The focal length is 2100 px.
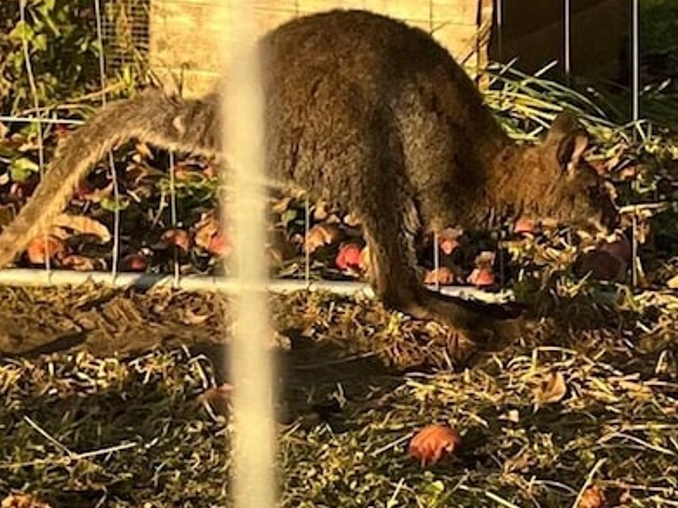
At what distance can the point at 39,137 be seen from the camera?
597cm

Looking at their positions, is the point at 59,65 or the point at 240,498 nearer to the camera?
the point at 240,498

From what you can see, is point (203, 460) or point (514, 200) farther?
point (514, 200)

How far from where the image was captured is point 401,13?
20.8ft

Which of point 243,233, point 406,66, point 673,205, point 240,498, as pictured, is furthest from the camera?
point 673,205

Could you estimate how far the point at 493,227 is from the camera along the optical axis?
5.43m

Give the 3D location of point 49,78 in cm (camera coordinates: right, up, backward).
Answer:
(-94, 57, -680)

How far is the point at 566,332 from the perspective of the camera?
508 cm

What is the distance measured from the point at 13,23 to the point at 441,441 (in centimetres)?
304

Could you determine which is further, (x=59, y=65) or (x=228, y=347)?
(x=59, y=65)

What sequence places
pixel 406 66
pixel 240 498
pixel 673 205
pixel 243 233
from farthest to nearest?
1. pixel 673 205
2. pixel 406 66
3. pixel 240 498
4. pixel 243 233

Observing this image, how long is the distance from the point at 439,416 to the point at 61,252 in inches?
60.0

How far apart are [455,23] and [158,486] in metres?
2.46

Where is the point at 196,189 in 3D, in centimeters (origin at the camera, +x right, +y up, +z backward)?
(-42, 19, -617)

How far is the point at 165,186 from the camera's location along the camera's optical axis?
6.15m

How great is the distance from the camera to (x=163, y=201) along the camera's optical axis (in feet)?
19.7

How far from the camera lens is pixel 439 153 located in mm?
5108

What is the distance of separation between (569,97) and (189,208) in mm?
1272

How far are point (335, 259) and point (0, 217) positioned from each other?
96 centimetres

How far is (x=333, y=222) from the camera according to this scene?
234 inches

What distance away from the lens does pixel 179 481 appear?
422cm

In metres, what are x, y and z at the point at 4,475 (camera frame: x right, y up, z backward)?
(-0.68, -0.45, -4.25)

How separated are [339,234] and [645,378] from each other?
52.1 inches
